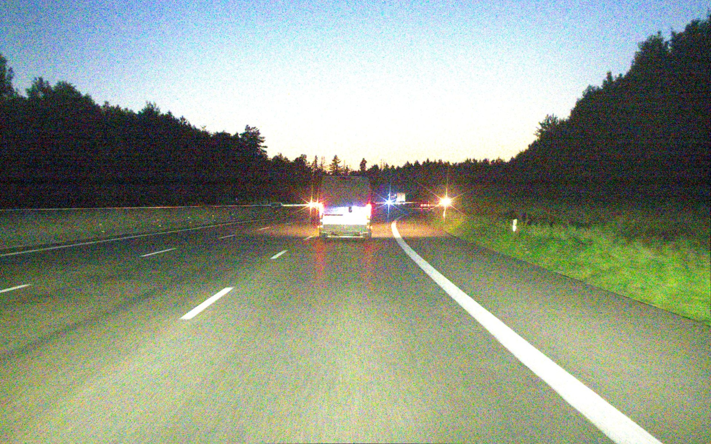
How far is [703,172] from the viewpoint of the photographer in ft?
132

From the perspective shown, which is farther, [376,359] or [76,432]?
[376,359]

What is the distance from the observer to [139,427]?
333 inches

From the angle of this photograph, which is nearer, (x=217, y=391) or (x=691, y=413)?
(x=691, y=413)

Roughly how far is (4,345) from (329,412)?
5.20 meters

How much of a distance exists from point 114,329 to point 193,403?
541 cm

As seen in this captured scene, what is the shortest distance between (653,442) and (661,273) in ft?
43.6

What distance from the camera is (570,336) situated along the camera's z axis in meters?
14.7

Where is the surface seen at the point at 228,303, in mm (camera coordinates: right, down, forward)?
(-1815, 1245, 18500)

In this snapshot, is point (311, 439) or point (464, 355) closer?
point (311, 439)

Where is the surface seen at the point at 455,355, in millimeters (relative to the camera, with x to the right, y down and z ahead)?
(1025, 1375, 12692)

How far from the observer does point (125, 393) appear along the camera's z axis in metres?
9.93

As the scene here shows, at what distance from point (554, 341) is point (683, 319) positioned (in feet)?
11.9

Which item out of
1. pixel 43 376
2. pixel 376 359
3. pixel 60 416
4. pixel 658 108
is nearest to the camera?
pixel 60 416

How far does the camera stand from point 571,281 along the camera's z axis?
2481 centimetres

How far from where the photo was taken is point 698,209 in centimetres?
3376

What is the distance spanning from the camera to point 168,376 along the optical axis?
1098 cm

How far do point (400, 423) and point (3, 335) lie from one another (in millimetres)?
6700

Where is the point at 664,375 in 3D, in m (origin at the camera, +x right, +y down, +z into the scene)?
(2.82, 1.42, 11.49)

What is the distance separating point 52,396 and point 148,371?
1.60 meters

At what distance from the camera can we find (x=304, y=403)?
9743mm

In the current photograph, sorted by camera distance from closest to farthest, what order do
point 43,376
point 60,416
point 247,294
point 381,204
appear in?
point 60,416, point 43,376, point 247,294, point 381,204

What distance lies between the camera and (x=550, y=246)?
3328 centimetres
